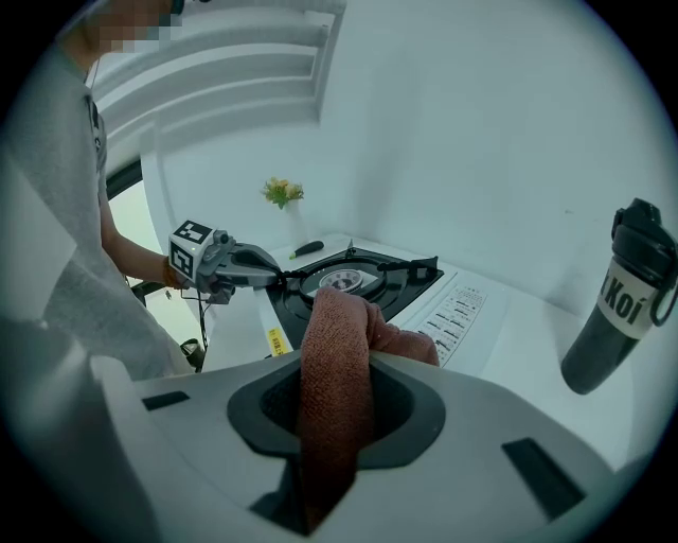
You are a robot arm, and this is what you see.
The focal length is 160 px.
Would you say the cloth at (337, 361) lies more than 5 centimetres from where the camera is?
yes
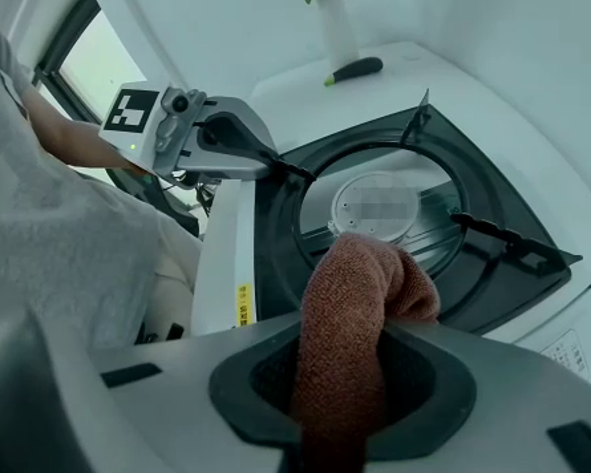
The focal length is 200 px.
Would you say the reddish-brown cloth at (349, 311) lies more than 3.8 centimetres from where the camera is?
yes
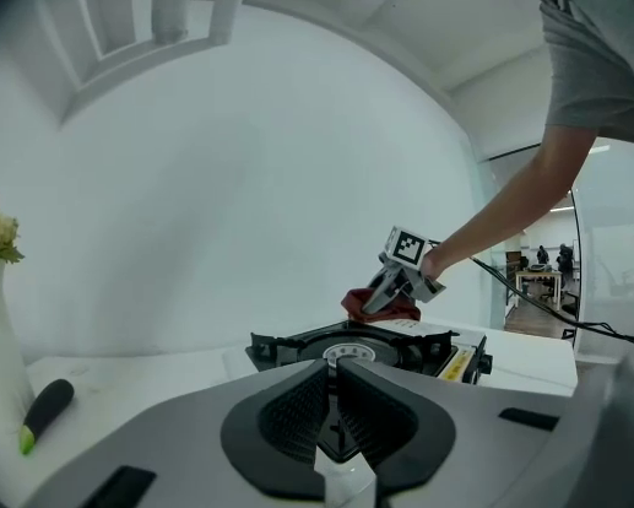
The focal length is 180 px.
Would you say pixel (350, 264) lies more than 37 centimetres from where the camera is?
yes
